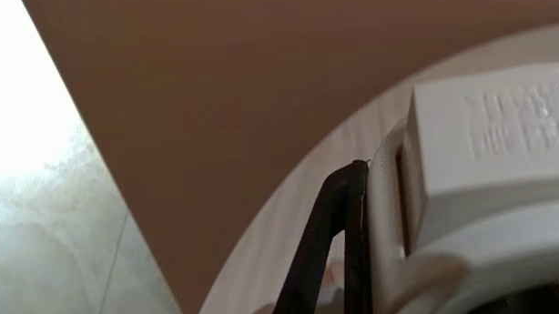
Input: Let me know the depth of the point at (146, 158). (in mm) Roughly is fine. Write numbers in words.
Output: five hundred eighty-five millimetres
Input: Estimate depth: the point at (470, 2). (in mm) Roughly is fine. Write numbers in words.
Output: four hundred three millimetres
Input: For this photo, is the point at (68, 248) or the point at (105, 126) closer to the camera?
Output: the point at (105, 126)
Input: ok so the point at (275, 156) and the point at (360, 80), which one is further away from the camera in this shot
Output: the point at (275, 156)
